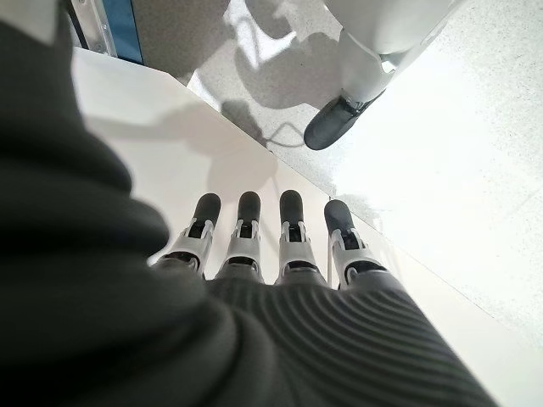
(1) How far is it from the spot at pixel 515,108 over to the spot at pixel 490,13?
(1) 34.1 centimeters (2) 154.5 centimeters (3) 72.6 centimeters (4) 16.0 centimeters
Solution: 4
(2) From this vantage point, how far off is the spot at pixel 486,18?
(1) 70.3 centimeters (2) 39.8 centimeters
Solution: 2
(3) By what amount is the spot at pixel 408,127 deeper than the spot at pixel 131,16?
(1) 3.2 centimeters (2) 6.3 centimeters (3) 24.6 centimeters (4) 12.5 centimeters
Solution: 4
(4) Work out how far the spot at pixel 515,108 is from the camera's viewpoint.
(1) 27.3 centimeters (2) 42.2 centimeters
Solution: 2
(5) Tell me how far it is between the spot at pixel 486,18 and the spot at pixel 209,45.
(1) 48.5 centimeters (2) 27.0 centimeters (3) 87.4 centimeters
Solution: 1
